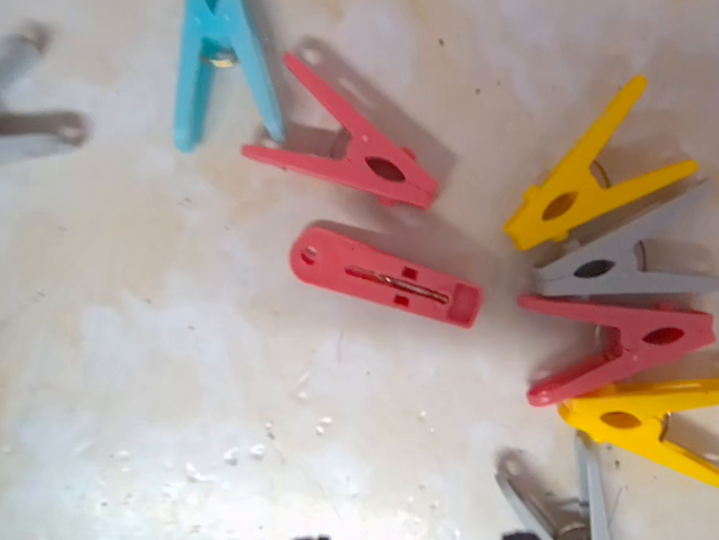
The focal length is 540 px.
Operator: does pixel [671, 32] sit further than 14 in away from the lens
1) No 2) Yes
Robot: 1
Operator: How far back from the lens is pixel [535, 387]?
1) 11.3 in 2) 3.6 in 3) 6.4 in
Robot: 3
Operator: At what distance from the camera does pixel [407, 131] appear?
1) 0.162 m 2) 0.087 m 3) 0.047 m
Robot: 1
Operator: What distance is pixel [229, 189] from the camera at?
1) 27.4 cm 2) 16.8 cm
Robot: 2
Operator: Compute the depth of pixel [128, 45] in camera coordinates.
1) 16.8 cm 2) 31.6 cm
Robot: 1
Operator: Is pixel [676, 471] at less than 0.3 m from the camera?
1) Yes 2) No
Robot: 1
